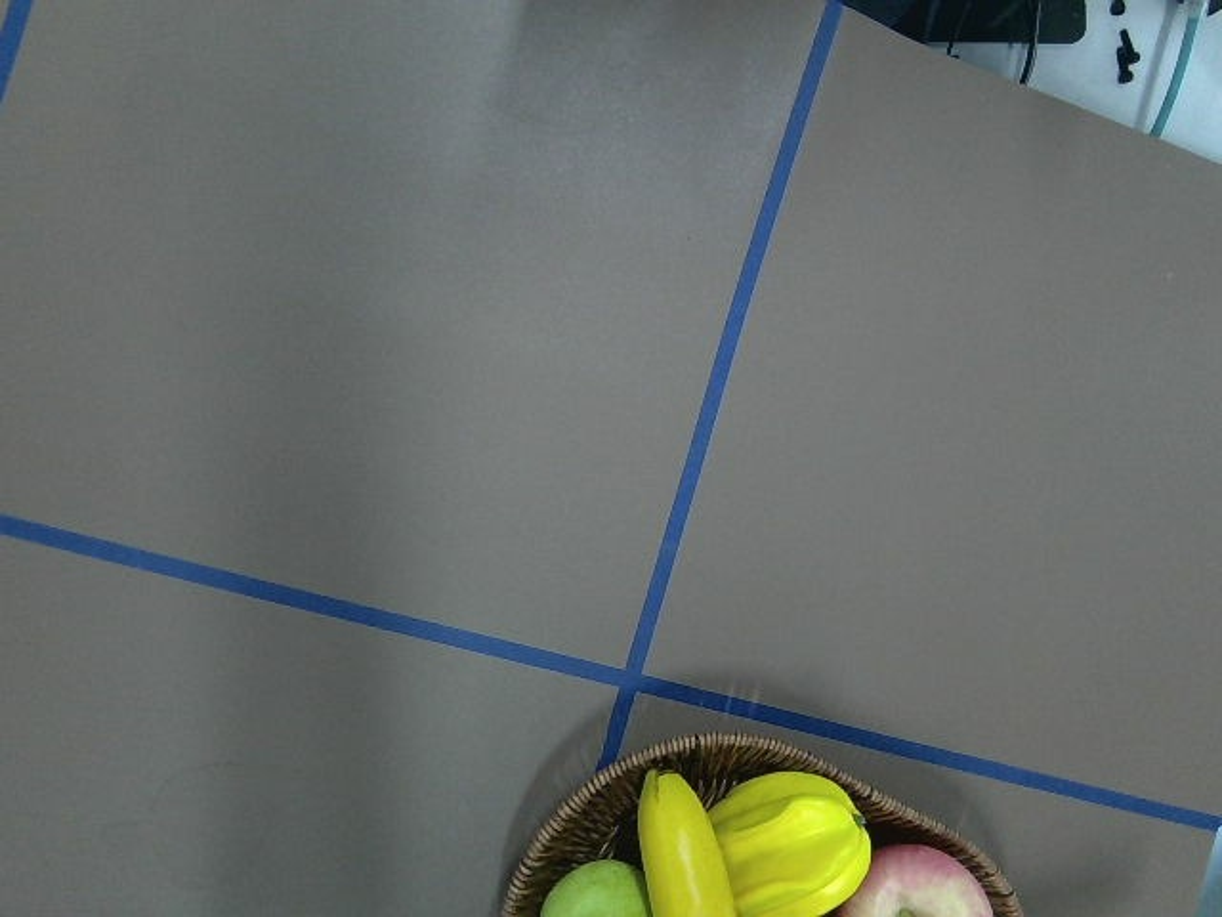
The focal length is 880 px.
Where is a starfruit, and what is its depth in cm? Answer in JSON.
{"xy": [787, 826], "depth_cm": 44.0}
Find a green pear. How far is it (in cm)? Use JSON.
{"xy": [604, 887], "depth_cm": 44.5}
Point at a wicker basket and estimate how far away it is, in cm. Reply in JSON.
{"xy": [592, 826], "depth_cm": 47.8}
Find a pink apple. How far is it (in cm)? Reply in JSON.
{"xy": [913, 879], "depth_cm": 45.8}
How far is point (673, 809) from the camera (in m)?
0.434
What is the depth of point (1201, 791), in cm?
55.7
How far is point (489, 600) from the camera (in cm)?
48.4
